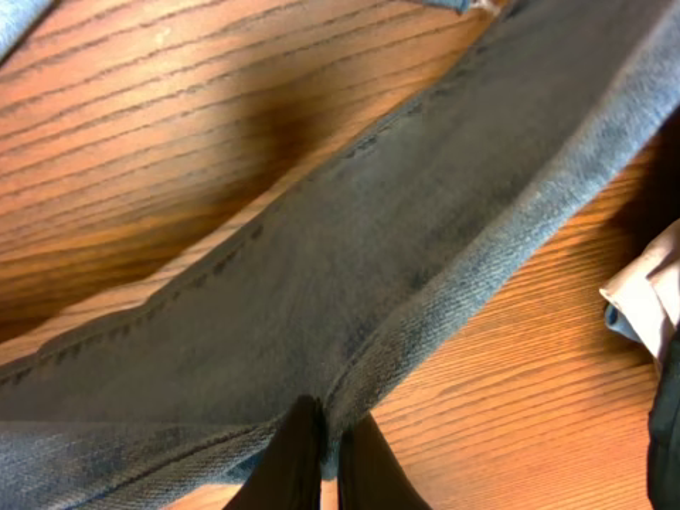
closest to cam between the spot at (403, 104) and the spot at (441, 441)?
The nearer one is the spot at (403, 104).
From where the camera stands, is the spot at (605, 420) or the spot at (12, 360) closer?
Going with the spot at (12, 360).
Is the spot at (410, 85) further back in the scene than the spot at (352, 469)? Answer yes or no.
Yes.
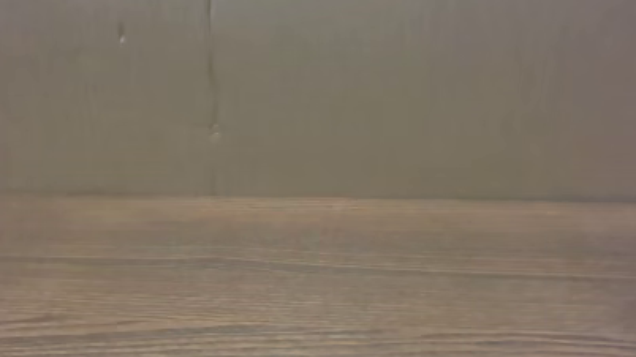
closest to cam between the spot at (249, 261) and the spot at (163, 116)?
The nearer one is the spot at (249, 261).
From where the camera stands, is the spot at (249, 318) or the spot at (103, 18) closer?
Going with the spot at (249, 318).
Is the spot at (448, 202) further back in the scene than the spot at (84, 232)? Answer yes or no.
Yes.
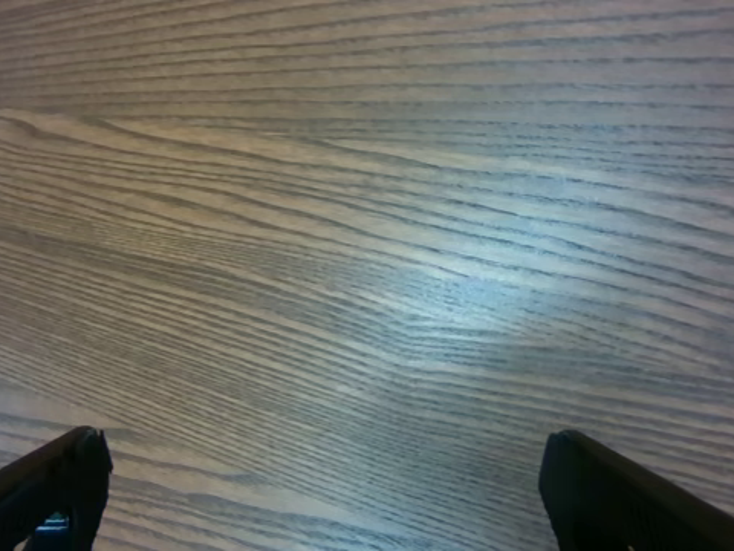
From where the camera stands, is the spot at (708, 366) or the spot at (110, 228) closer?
Going with the spot at (708, 366).
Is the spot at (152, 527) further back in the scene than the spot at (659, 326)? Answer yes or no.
Yes.
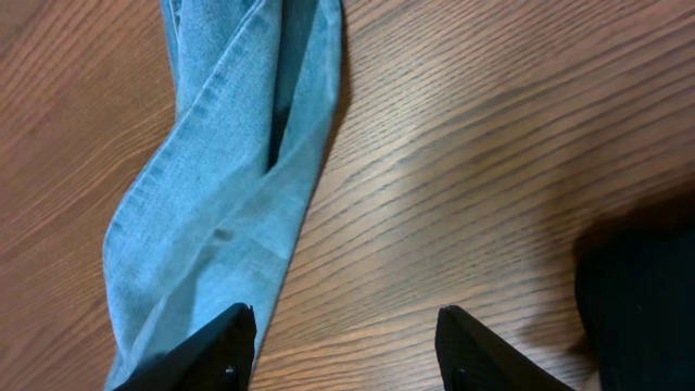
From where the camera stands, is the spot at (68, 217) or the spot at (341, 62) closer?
Going with the spot at (341, 62).
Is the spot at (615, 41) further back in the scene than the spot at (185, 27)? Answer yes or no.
No.
